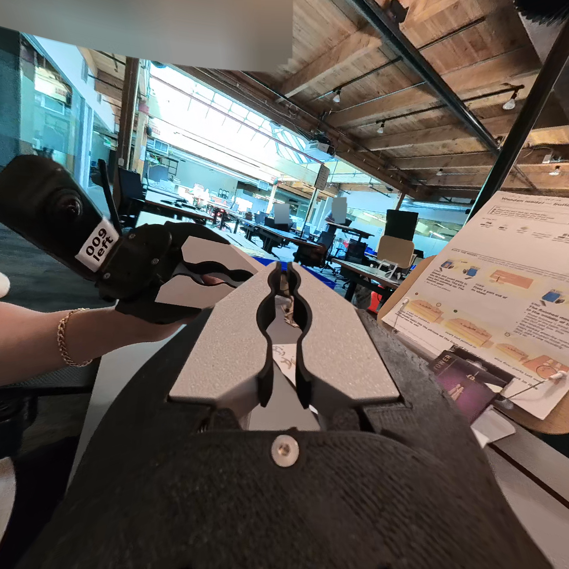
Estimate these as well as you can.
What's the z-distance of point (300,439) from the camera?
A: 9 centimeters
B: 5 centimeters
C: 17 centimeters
B: 5 centimeters
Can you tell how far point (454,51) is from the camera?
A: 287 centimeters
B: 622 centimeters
A: 287 centimeters
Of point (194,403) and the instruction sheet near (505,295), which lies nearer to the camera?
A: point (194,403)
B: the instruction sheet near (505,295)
A: point (194,403)
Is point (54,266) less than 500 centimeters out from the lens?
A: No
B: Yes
B: Yes
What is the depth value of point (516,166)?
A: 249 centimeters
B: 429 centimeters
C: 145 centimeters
B: 429 centimeters
